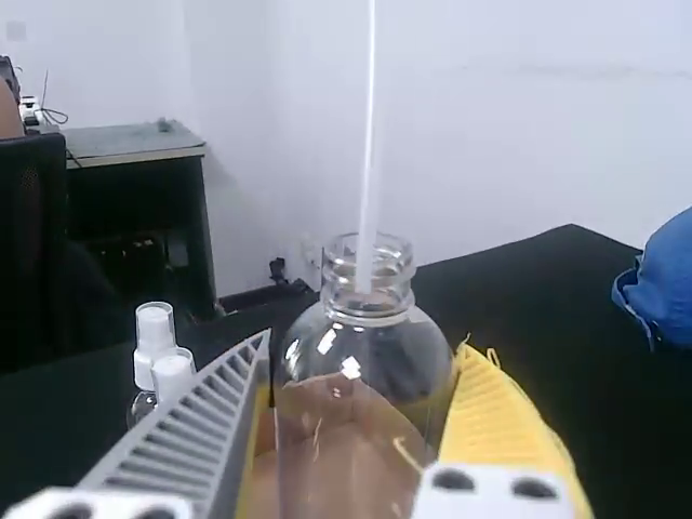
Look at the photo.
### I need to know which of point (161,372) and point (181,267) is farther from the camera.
Point (181,267).

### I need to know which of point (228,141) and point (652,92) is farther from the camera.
Point (228,141).

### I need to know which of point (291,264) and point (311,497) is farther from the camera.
Point (291,264).

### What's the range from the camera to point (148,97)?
1.60 meters.

